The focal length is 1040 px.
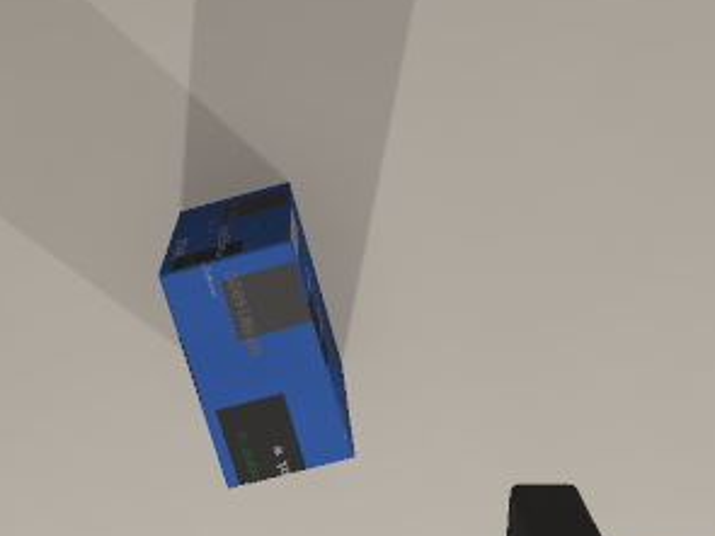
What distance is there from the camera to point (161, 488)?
1.427 ft

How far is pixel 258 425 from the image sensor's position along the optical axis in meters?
0.344

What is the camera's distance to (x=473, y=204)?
1.330 feet

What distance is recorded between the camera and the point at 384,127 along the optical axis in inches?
15.47

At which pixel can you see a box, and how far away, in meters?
(258, 335), 0.334 meters

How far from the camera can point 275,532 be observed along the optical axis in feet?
1.461
